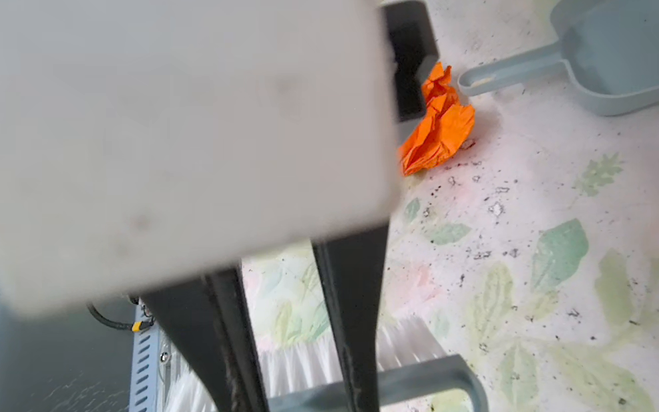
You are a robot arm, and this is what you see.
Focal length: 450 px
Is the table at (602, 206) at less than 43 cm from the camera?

yes

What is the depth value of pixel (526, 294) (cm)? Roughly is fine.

29 cm

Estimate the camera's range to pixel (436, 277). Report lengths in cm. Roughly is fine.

34 cm

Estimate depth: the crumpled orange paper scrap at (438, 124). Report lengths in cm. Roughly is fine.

39 cm

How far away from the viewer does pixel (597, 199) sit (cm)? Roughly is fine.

30 cm

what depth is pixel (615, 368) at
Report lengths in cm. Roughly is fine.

25 cm

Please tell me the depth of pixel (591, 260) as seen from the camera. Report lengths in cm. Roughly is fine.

28 cm

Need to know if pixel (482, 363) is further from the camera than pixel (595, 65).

no

